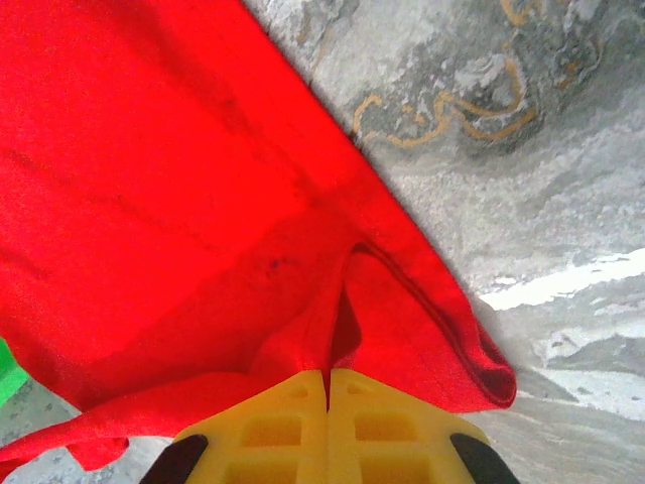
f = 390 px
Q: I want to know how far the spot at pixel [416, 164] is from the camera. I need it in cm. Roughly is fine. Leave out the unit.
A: 11
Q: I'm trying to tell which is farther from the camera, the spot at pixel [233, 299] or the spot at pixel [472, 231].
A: spot at pixel [233, 299]
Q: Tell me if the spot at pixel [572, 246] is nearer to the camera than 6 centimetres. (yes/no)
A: No
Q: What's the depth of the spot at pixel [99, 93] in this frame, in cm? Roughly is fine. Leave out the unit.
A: 16
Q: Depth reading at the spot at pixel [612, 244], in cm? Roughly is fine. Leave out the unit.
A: 10
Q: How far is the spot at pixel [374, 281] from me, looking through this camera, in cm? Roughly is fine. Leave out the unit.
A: 14
